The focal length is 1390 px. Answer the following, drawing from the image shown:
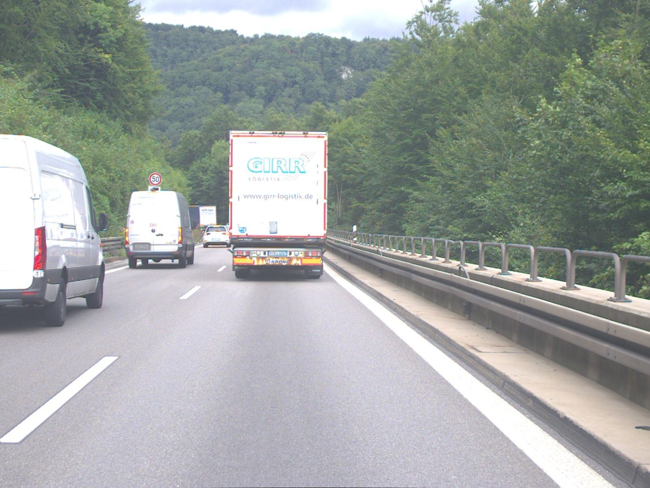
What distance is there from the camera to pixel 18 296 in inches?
673

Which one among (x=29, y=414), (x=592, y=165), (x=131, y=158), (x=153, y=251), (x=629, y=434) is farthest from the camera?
(x=131, y=158)

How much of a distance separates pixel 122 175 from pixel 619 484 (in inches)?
2246

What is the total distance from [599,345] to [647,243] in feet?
55.2

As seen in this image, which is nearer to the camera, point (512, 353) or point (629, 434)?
point (629, 434)

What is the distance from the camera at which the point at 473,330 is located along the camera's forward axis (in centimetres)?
1834

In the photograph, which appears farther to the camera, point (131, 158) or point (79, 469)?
point (131, 158)

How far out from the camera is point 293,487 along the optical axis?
812 cm

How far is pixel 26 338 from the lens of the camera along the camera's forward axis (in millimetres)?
18158

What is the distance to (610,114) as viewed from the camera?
3205cm

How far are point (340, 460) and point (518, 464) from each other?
45.1 inches

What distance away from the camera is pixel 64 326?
19.3 metres

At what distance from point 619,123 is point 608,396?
18.3 metres

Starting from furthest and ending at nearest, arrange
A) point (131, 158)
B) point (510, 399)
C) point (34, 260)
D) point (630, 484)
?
1. point (131, 158)
2. point (34, 260)
3. point (510, 399)
4. point (630, 484)

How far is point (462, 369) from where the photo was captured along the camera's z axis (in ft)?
48.2

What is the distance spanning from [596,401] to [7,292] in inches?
337

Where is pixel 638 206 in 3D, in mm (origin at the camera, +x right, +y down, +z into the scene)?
(6266, -751, 27950)

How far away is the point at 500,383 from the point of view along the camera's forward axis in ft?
43.8

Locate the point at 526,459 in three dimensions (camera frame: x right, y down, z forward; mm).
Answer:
(1332, 1411, 9220)

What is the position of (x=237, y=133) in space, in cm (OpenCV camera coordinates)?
(-223, -279, 3528)

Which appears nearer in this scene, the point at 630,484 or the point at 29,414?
the point at 630,484

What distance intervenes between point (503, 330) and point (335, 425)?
772cm

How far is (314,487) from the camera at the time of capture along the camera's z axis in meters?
8.07
